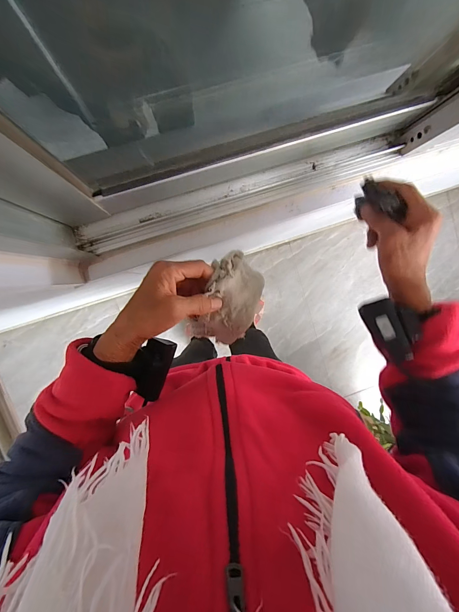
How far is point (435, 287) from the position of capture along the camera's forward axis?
4.824ft

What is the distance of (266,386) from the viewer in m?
0.325

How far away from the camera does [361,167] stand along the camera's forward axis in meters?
0.416

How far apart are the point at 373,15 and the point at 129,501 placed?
1.940 meters

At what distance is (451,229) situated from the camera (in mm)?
1428

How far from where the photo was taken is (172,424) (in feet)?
0.941

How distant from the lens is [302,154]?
398 millimetres

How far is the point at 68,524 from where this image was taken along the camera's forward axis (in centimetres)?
13.7

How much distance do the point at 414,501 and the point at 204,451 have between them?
0.150m

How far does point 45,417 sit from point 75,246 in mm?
198

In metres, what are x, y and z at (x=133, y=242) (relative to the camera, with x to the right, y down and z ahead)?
(-0.129, -0.086, 0.395)

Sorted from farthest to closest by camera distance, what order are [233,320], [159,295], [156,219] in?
[156,219] → [233,320] → [159,295]

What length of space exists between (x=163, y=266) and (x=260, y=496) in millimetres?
216

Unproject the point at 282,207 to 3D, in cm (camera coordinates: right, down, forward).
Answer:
(7.7, -14.2, 42.6)

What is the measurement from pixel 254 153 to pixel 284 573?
35.5 centimetres

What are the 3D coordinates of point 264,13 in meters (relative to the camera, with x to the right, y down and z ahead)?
(0.140, -1.192, 1.182)

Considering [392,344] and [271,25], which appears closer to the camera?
[392,344]

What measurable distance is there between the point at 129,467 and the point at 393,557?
0.153 metres

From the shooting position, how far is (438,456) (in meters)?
0.279

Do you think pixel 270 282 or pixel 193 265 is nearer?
pixel 193 265

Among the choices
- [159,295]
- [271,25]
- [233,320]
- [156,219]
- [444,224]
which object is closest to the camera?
[159,295]

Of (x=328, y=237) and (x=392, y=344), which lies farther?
(x=328, y=237)

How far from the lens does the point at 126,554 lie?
5.28 inches
